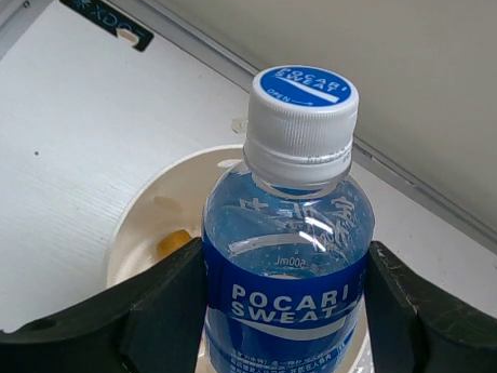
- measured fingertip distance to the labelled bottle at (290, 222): 3 centimeters
